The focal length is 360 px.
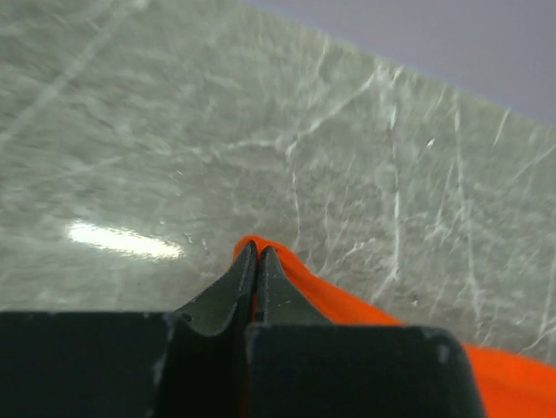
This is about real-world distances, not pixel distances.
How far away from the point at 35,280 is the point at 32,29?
0.756 ft

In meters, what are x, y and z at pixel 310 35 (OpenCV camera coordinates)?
(0.039, -0.205, 0.419)

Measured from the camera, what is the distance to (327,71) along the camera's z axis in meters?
0.418

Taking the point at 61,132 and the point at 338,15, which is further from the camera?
the point at 338,15

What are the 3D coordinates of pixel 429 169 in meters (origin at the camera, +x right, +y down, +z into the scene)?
(0.187, -0.048, 0.442)

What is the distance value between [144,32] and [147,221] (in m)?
0.193

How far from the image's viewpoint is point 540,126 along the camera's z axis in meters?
0.517

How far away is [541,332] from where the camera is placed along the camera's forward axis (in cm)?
45.7

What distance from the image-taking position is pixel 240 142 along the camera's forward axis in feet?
1.219

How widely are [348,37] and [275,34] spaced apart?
91mm

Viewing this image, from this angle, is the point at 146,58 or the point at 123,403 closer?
the point at 123,403

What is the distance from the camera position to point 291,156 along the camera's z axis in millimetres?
387

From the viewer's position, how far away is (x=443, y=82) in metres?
0.472

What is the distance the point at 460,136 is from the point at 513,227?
14.0 cm

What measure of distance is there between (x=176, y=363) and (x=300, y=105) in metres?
0.387

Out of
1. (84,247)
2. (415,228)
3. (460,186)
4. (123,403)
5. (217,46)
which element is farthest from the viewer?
(460,186)

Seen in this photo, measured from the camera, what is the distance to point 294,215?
0.378 metres

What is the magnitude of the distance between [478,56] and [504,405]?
1.318 ft

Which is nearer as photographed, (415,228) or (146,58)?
(146,58)

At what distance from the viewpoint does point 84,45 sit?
0.338m

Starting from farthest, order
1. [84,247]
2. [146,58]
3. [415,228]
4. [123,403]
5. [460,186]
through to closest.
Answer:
1. [460,186]
2. [415,228]
3. [146,58]
4. [84,247]
5. [123,403]

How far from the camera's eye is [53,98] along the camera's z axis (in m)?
0.323

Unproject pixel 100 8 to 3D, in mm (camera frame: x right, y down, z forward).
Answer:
(-175, -198, 348)
